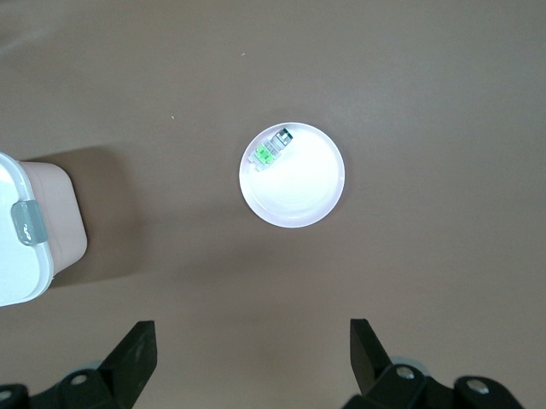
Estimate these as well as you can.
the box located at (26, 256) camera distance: 19.3 inches
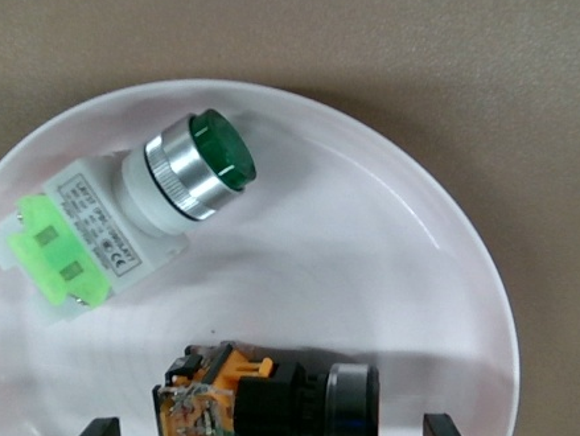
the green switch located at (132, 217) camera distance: 5.6 inches
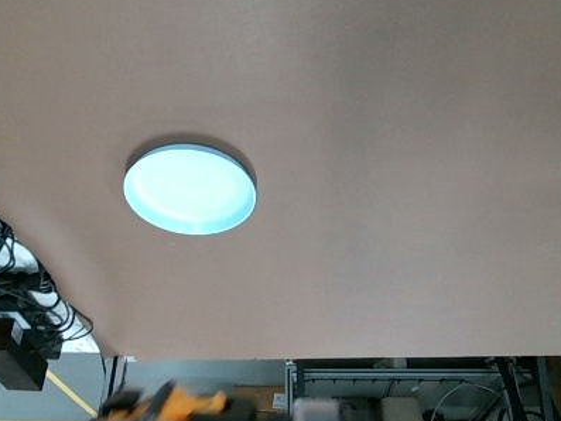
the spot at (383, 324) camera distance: 43.5 inches
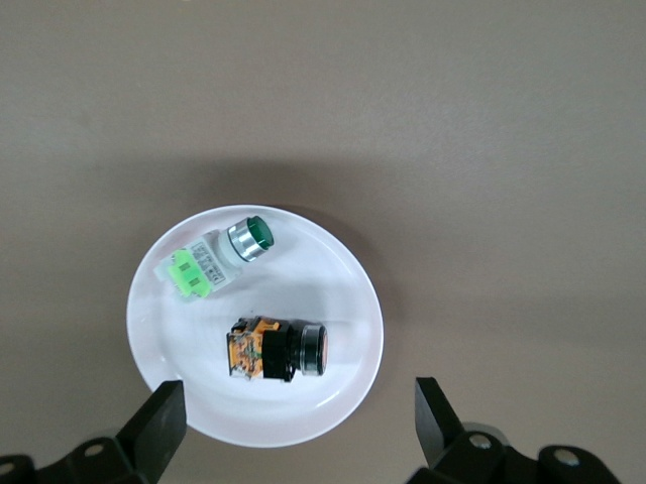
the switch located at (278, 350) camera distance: 10.5 inches
